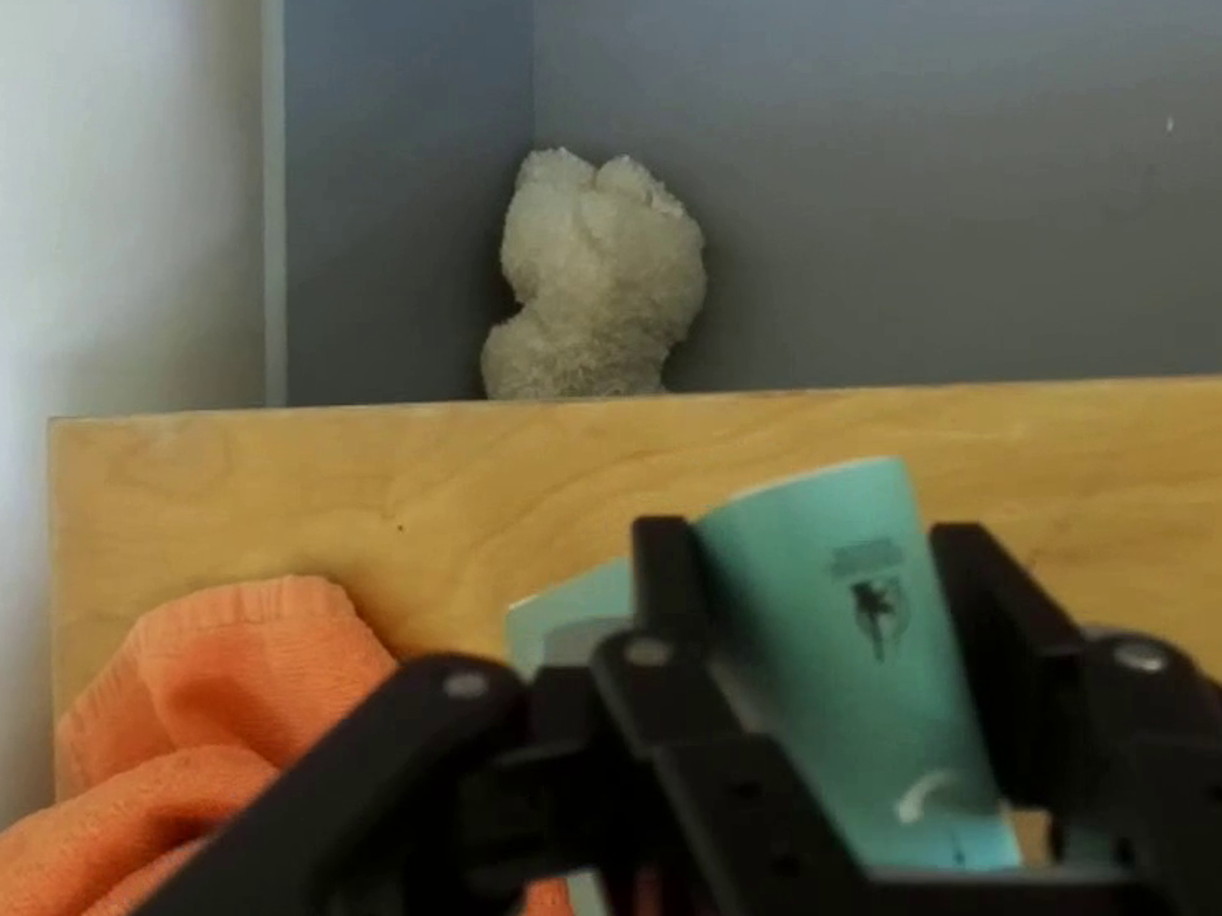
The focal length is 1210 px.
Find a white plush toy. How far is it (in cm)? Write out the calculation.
Location: (606, 242)
Edges: (503, 268), (701, 303)
Apparent size = √((701 − 503)² + (303 − 268)²) = 201 px
Real size ≈ 8.7 cm
Depth = focal length × real size / apparent size = 1210 × 8.7 / 201 = 52.4 cm
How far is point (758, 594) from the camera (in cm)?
15.9
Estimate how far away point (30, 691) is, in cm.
48.8
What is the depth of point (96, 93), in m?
0.506
